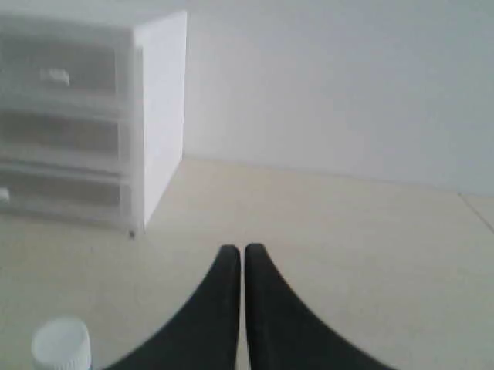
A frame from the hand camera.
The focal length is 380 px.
Q: Gripper needs to face the white cap @ (60, 346). What's the shift across and up/down? Use a full sentence.
A: Centering the claw on the white cap @ (60, 346) means moving it 0.125 m left and 0.133 m down.
Q: Along the tool's pointing axis, how far past the tip is the white cap @ (60, 346)? Use a full sentence.
A: The remaining forward travel before the fingers are even with the white cap @ (60, 346) is 0.103 m.
